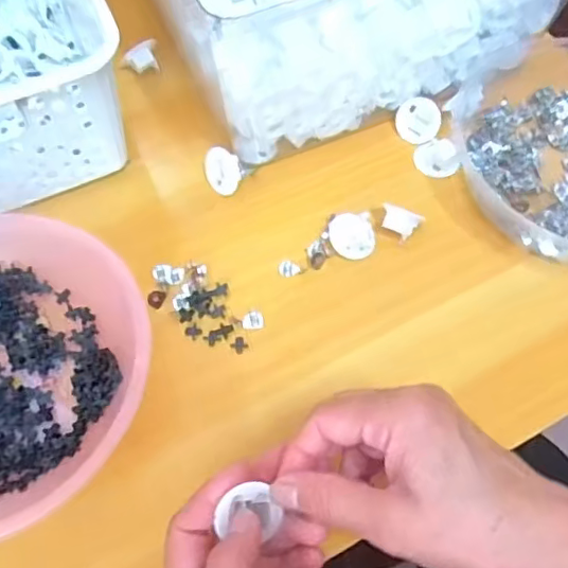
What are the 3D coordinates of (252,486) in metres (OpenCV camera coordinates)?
(-0.015, 0.096, 0.289)

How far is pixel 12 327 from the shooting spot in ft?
1.254

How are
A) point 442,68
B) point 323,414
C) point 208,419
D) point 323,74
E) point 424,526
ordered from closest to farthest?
1. point 424,526
2. point 323,414
3. point 208,419
4. point 323,74
5. point 442,68

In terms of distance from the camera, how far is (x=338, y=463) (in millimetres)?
309

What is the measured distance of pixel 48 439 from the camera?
351 mm

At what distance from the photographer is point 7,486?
33.5 cm

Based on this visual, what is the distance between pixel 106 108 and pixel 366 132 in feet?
0.639

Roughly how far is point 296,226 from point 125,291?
135mm

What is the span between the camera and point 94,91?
1.201 ft

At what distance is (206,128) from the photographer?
0.464 metres

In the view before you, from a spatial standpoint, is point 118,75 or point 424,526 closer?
point 424,526

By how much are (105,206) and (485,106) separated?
294mm

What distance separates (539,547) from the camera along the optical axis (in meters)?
0.239

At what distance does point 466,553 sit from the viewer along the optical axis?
0.805ft

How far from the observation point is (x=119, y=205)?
428 mm

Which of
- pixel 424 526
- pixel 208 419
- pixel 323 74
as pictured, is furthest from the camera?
pixel 323 74

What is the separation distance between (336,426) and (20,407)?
19.6cm

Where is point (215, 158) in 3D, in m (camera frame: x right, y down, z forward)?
(-0.048, -0.089, 0.429)

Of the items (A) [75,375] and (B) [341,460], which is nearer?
(B) [341,460]

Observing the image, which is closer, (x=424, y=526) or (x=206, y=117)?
(x=424, y=526)

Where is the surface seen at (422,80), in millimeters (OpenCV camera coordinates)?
(104, -153, 461)

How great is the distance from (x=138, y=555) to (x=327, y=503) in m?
0.133

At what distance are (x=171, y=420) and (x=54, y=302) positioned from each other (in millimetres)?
110
